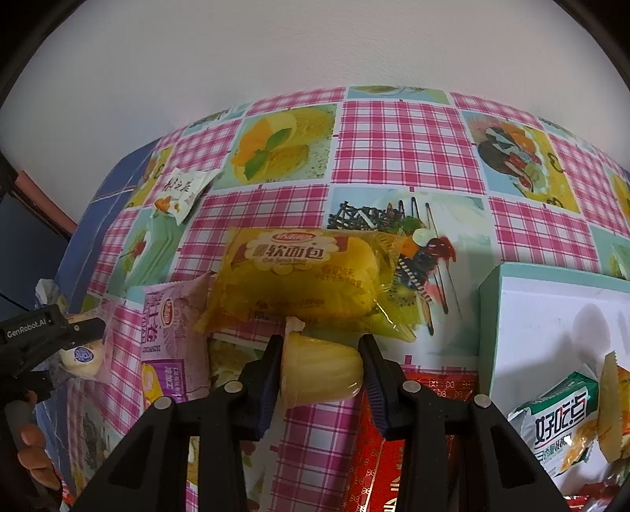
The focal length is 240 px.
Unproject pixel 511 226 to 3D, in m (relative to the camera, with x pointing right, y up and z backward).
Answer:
(0.133, 0.035, -0.127)

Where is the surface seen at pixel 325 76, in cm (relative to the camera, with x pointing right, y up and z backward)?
(0.8, 23.6, -21.4)

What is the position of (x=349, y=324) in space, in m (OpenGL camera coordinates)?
(0.015, -0.024, -0.118)

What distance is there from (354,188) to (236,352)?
0.441ft

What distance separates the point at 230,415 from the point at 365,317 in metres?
0.076

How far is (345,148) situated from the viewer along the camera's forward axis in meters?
0.180

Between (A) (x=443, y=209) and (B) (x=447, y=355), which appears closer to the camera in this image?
(B) (x=447, y=355)

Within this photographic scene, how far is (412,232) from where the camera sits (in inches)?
5.56

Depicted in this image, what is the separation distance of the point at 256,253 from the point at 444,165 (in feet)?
0.504

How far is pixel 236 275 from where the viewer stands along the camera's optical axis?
10.6 cm

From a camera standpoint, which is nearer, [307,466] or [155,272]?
[307,466]

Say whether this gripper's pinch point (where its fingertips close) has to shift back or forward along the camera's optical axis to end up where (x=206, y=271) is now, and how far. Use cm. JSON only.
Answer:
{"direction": "forward", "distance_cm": 3.5}

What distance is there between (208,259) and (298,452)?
5.64 inches

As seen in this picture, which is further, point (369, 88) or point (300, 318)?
point (369, 88)

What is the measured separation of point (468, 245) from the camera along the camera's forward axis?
130mm

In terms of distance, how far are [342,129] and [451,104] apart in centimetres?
12.5

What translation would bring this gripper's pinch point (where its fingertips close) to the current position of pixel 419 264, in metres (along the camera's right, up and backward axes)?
(0.057, 0.044, -0.003)

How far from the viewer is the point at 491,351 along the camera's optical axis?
0.273ft

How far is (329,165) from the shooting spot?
177mm

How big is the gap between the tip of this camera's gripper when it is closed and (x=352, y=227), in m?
0.074

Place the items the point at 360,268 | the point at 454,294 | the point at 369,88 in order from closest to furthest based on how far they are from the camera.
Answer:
the point at 360,268 < the point at 454,294 < the point at 369,88

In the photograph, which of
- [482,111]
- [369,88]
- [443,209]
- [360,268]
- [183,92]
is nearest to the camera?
[360,268]

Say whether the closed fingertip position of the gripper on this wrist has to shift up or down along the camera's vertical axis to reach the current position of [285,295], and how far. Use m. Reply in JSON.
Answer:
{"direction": "up", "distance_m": 0.028}

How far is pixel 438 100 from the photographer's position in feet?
0.594

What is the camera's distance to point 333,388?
0.316 ft

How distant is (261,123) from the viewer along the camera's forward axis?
22.2 cm

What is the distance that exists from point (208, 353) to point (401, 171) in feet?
0.606
